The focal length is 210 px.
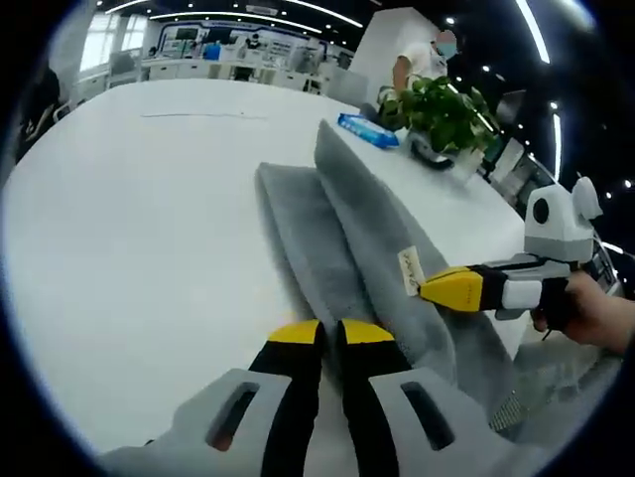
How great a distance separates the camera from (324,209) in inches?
7.85

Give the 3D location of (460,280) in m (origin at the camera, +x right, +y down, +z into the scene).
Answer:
(0.093, 0.034, 0.121)

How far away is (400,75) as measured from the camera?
1100mm

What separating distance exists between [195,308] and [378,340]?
0.357 feet

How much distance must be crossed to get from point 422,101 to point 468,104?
14.2 centimetres

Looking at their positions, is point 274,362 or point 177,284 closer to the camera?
point 274,362

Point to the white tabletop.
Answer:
(129,249)

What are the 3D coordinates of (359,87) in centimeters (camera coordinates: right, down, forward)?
(37.8, -160.6, 195.2)

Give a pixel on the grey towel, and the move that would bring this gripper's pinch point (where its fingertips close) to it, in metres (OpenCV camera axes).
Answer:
[347, 238], offset (0.020, -0.045, 0.046)

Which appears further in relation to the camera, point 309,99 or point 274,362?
point 309,99

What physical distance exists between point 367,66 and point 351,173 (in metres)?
3.953

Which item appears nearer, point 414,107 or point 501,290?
point 501,290

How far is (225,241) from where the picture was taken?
15.3cm

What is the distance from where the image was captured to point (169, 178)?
0.579 ft

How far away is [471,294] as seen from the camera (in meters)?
0.114

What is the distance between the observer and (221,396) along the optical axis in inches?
1.76

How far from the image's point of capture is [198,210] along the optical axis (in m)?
0.164

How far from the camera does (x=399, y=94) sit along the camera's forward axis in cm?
52.7

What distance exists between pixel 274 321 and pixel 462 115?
0.635 meters
